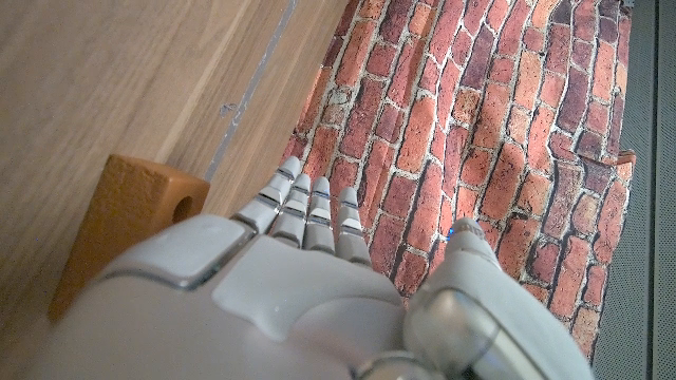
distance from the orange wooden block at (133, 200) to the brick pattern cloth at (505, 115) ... 738 mm
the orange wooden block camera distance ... 142 mm
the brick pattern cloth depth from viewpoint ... 601 mm
